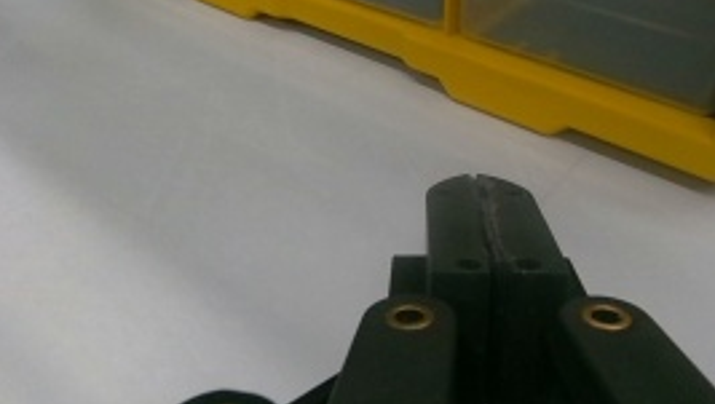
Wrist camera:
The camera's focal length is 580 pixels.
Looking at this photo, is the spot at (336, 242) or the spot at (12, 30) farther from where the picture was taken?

spot at (12, 30)

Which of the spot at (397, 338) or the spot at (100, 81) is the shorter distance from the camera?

spot at (397, 338)

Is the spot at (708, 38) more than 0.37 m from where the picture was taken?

No.

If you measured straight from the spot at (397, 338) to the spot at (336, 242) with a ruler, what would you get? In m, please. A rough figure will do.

0.13

